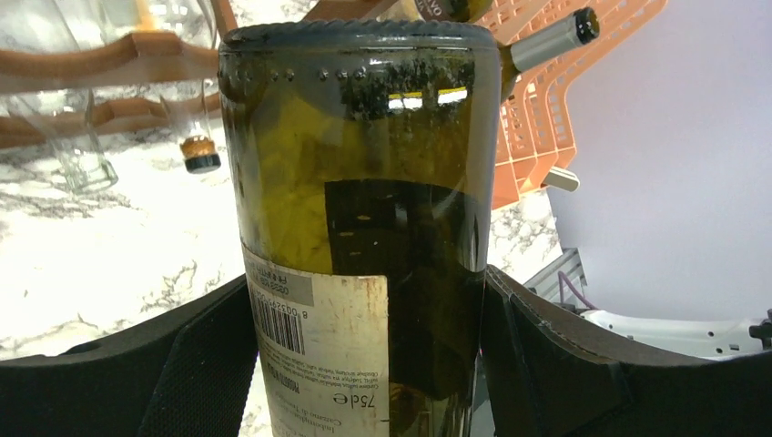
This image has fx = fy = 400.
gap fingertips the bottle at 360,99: 8.6 centimeters
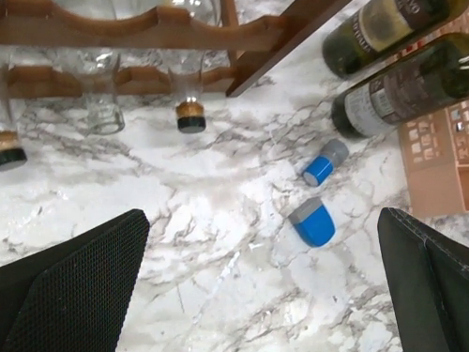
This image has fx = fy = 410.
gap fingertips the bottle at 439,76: 33.3 centimeters
